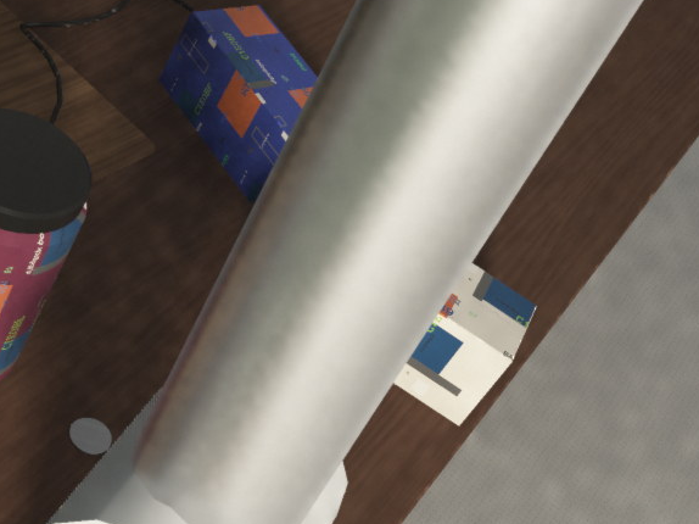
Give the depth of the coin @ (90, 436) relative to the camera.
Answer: 84.9cm
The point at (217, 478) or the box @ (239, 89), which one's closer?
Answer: The point at (217, 478)
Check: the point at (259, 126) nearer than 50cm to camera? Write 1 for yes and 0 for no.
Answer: 0
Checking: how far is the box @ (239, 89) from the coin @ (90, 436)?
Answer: 29.5cm
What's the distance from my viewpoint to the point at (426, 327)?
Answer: 49.4cm
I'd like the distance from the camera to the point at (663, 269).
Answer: 265.1cm
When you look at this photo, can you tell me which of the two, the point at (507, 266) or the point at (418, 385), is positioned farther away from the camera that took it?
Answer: The point at (507, 266)
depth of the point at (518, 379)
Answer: 227.3cm
